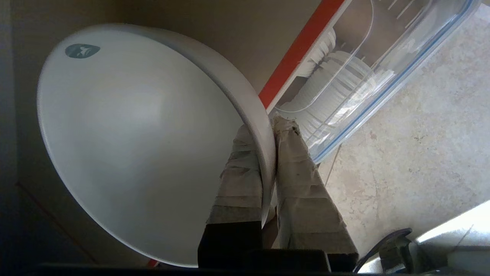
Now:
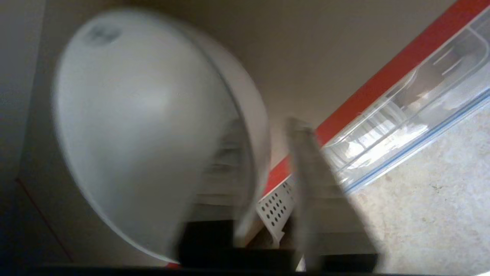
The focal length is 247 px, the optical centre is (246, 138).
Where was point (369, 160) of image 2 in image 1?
[343, 116]
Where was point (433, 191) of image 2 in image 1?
[415, 142]
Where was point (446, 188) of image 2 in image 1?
[427, 137]
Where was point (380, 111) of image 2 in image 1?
[346, 67]
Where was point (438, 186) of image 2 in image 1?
[419, 137]
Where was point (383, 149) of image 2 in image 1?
[354, 104]
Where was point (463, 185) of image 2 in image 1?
[442, 132]
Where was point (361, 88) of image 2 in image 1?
[297, 38]
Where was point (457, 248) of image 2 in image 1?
[442, 192]
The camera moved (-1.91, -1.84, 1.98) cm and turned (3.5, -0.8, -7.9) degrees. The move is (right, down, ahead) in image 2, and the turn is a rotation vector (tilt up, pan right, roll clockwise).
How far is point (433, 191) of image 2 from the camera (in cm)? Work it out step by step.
Same point in image 1: (415, 142)
Lens distortion: small
Without the rotation = (415, 142) rotated by (-3.5, 0.8, 7.9) degrees = (418, 181)
Disparity in x = 418 - 433 = -15 px
Pixels from centre = 418 - 246 = 172 px
Depth = (focal length * move right - pixels from centre * move ahead) / disparity = (247 * (-1.91) - 172 * 1.98) / (-15) = (-471.77 - 340.56) / (-15) = -812.33 / (-15) = 54.2 cm
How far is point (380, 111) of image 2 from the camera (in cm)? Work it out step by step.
Same point in image 1: (346, 67)
Lens distortion: small
Without the rotation = (346, 67) rotated by (-3.5, 0.8, 7.9) degrees = (356, 97)
Disparity in x = 356 - 380 = -24 px
Pixels from centre = 356 - 246 = 110 px
Depth = (focal length * move right - pixels from centre * move ahead) / disparity = (247 * (-1.91) - 110 * 1.98) / (-24) = (-471.77 - 217.8) / (-24) = -689.57 / (-24) = 28.7 cm
